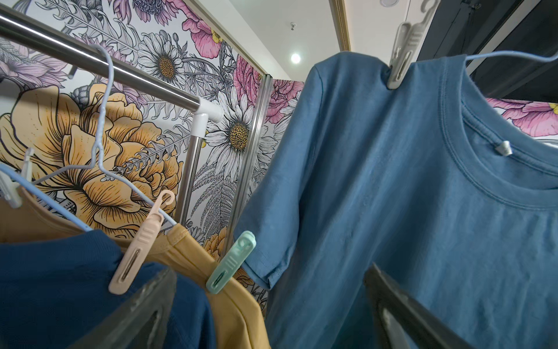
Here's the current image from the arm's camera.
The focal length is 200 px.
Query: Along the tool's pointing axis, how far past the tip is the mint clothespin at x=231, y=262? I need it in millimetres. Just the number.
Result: 62
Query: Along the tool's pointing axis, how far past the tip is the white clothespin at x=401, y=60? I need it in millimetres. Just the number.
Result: 194
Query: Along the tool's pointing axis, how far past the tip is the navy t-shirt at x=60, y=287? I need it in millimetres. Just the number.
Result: 31
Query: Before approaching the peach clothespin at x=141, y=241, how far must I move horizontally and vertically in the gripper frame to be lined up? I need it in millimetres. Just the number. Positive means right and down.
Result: (-105, 31)
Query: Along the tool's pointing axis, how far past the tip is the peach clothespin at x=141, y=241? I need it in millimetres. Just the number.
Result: 53
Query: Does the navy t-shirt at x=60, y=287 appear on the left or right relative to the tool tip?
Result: left
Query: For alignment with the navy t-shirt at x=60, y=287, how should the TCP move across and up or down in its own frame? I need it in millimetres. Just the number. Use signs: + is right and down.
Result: (-160, 53)
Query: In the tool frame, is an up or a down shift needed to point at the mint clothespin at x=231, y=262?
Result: down
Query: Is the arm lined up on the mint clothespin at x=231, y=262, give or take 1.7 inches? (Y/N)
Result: N
